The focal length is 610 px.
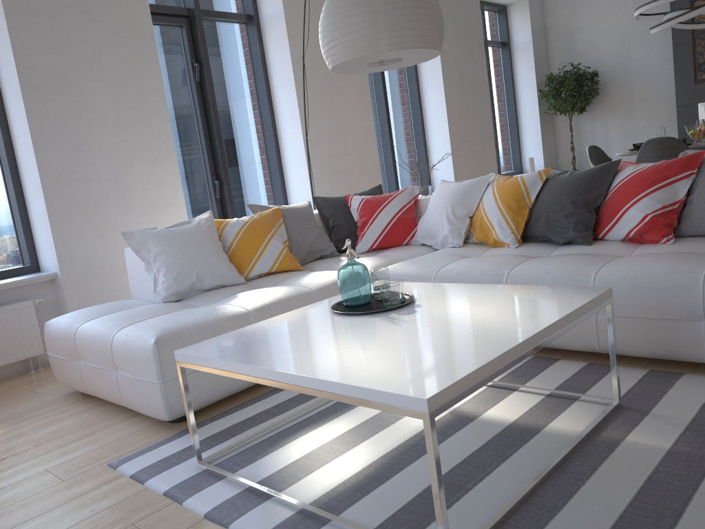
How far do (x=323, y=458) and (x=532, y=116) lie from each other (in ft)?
25.4

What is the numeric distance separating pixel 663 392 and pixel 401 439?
986 millimetres

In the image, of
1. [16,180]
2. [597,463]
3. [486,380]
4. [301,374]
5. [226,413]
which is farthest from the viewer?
[16,180]

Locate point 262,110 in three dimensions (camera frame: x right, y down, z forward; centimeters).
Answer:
(-84, -144, 570)

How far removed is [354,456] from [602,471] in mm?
785

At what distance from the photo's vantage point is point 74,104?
4043 mm

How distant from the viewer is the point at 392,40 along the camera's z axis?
266 centimetres

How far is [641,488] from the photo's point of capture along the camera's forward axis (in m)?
1.66

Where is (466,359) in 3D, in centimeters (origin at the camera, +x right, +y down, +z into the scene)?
(30, 25, 159)

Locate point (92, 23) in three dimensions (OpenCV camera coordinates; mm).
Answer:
(-1756, -1626, 4126)

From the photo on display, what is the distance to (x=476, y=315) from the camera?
2.01 m

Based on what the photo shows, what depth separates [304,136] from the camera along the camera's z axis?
550cm

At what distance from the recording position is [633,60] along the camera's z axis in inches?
321

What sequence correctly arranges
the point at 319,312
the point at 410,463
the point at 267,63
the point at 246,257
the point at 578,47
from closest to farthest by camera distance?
the point at 410,463, the point at 319,312, the point at 246,257, the point at 267,63, the point at 578,47

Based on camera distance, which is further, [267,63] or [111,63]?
[267,63]

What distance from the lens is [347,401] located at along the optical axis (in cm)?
155

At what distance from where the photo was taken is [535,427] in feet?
6.93

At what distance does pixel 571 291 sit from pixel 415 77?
5570 millimetres

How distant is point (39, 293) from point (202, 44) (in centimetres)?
246

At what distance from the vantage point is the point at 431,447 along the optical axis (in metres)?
1.38

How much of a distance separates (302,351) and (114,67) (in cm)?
324

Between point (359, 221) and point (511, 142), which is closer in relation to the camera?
point (359, 221)

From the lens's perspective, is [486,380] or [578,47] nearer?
[486,380]
